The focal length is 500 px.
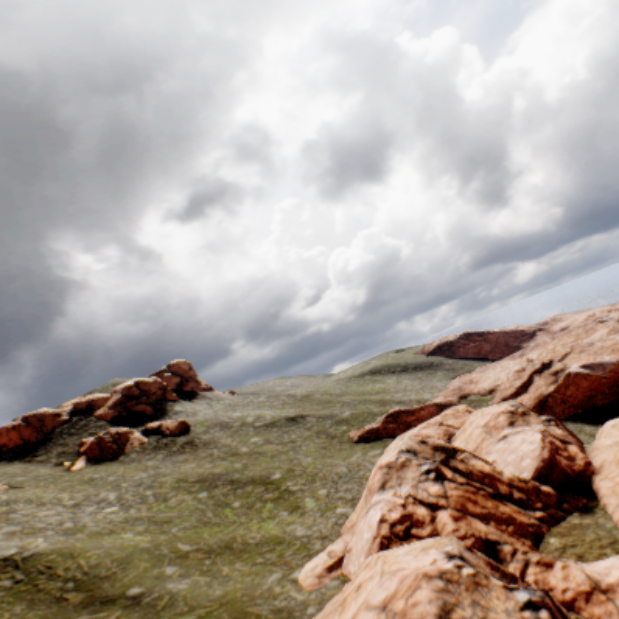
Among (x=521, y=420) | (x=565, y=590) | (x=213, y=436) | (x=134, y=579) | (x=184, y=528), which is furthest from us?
(x=213, y=436)

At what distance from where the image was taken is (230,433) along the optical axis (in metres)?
70.3

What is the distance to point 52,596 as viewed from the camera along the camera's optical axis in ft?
111

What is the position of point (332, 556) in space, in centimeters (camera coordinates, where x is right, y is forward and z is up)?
(182, 3489, -1702)

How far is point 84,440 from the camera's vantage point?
6912cm

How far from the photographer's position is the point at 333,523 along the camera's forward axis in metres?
40.6

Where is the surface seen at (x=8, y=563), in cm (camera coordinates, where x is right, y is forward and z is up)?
(-1972, 3729, -1710)

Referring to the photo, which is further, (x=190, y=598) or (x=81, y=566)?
(x=81, y=566)

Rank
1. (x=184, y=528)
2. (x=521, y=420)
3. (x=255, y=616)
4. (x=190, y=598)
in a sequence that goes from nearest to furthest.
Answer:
(x=255, y=616) → (x=190, y=598) → (x=184, y=528) → (x=521, y=420)

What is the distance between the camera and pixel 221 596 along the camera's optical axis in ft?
106

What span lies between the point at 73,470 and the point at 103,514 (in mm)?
16450

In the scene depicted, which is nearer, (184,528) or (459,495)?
(459,495)

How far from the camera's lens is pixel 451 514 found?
3160cm

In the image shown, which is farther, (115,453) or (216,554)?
(115,453)

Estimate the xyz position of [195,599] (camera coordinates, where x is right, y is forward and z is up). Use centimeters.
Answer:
(-660, 3209, -1764)

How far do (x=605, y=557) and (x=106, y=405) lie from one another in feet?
218

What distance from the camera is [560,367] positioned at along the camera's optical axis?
6235 centimetres

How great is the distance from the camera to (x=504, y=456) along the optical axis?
43.0 m

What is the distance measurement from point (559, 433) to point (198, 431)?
1832 inches

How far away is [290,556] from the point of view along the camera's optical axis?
36438 mm

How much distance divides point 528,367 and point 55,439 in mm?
67294

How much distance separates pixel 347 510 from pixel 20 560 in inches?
913

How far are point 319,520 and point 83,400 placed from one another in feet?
163
